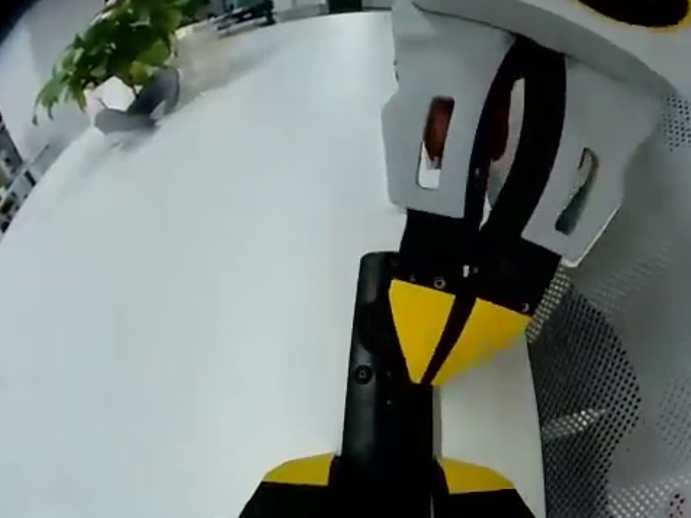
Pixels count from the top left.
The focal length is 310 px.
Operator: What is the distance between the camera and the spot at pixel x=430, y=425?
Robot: 11.3 centimetres
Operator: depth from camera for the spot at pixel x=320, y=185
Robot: 22.9 centimetres
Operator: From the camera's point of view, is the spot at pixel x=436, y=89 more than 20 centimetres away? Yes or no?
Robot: no
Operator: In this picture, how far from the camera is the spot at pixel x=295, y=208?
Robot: 21.7 centimetres
